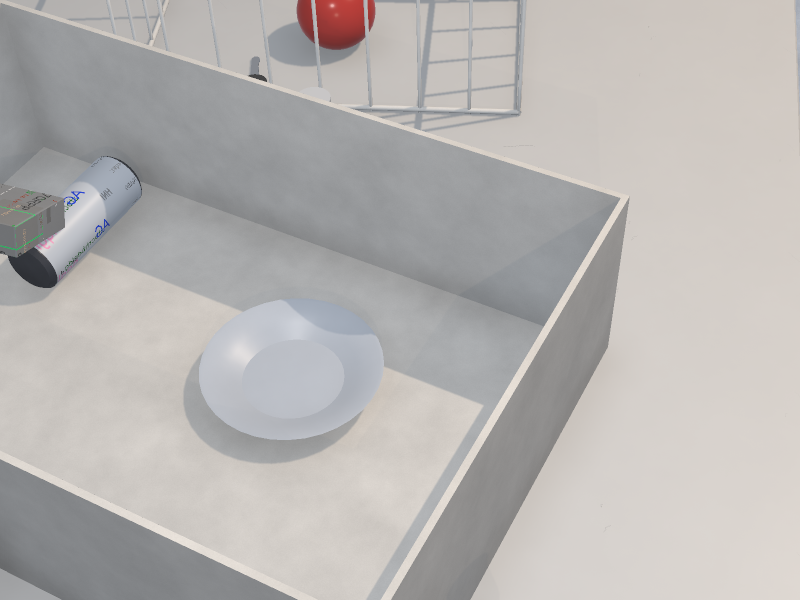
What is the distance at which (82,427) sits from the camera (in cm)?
100.6

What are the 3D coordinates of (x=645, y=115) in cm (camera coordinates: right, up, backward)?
(24.7, 18.6, -126.4)

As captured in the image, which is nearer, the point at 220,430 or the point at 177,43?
the point at 220,430

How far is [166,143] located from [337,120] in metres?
0.21

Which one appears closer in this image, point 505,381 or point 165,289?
point 505,381

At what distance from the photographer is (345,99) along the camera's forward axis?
4.245 ft

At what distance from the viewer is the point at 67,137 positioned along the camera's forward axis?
3.997ft

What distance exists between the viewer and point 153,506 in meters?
0.95

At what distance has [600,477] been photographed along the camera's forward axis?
964 millimetres

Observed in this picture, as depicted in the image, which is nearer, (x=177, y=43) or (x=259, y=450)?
(x=259, y=450)

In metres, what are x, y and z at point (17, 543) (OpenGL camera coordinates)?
(-0.264, -0.168, -0.868)

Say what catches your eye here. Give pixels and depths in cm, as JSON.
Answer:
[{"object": "plate", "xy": [291, 369], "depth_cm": 103.7}]

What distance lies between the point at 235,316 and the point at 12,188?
0.23m

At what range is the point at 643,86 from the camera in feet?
4.25

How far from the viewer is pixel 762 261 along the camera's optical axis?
1.12 meters

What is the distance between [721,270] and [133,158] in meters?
0.55

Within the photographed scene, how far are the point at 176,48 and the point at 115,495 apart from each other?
0.58m

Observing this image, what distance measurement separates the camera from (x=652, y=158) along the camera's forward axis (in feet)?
4.00
